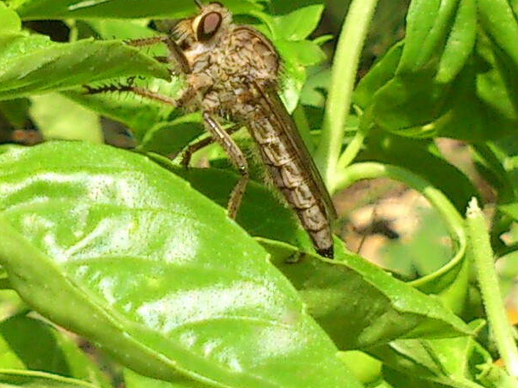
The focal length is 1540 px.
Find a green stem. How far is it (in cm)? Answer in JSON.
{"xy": [355, 36], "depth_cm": 14.4}
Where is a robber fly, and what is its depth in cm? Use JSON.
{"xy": [241, 102], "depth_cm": 14.9}
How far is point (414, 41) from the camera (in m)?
0.138
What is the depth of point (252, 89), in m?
0.147
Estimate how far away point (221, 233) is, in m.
0.107
